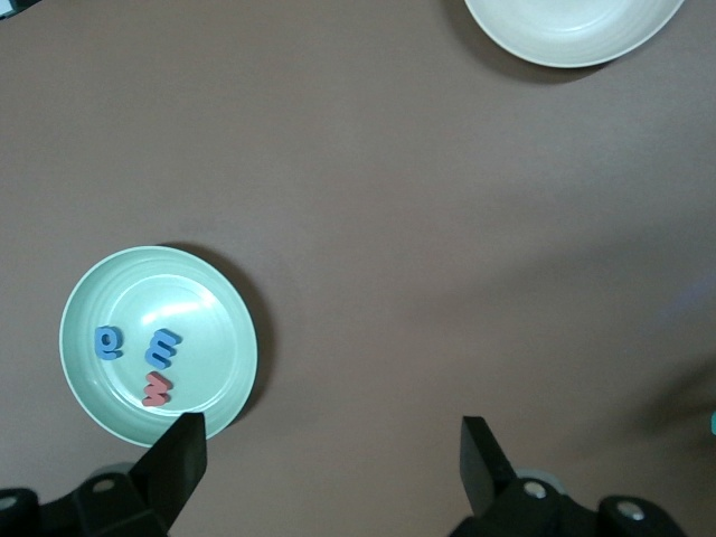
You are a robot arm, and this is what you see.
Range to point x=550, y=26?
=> 378 millimeters
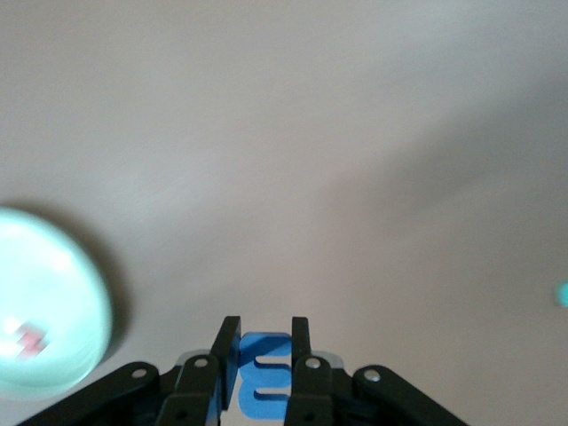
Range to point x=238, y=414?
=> 382 millimeters
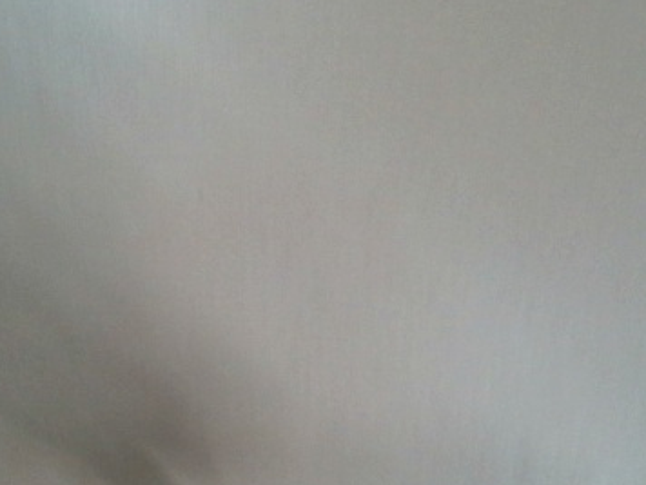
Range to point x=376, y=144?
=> 199 millimeters
